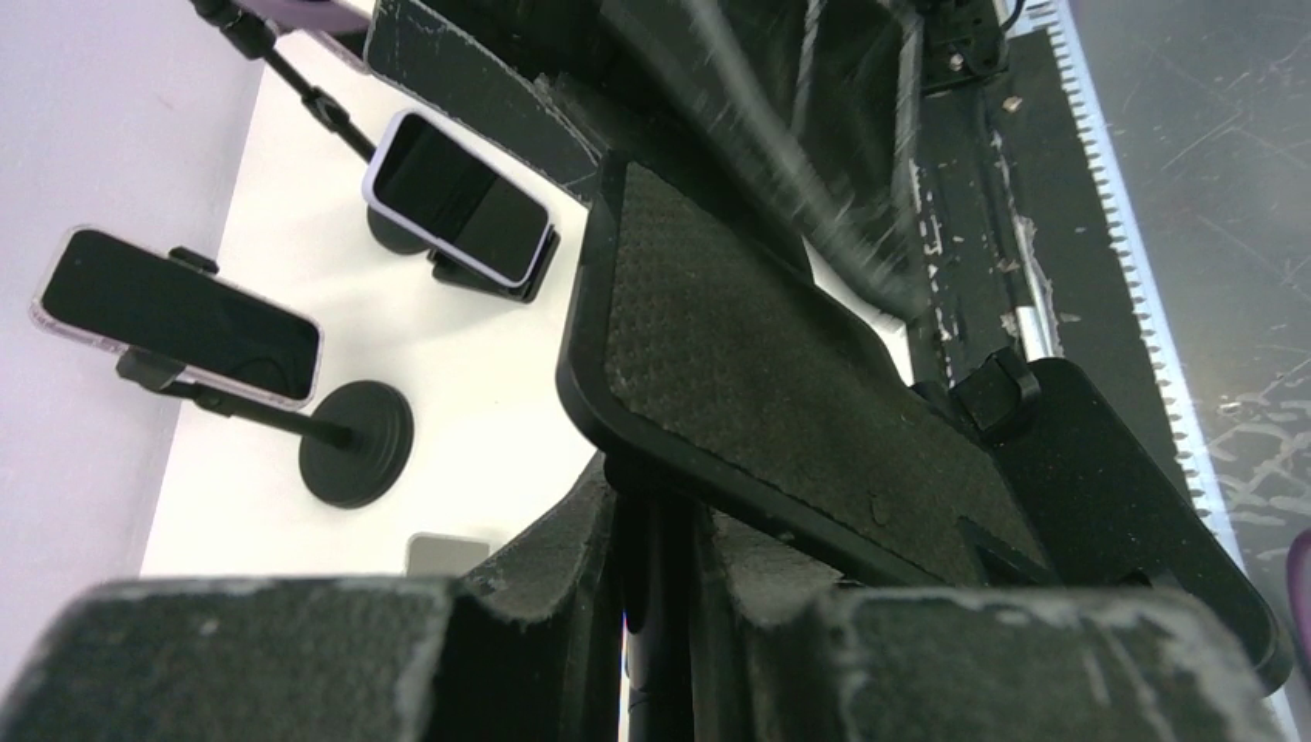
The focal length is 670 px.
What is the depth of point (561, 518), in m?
0.100
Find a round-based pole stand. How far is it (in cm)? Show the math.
Pixel: (353, 467)
Edges: (334, 506), (380, 383)
Size in the image = sqrt((380 - 334)^2 + (506 - 383)^2) = 131 px
Real size: about 10.9 cm
Distance from the camera = focal length * real size / size in the image = 670 * 10.9 / 131 = 55.7 cm
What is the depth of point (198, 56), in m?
0.765
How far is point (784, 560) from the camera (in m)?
0.083
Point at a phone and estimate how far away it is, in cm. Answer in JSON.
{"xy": [124, 300], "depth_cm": 38.2}
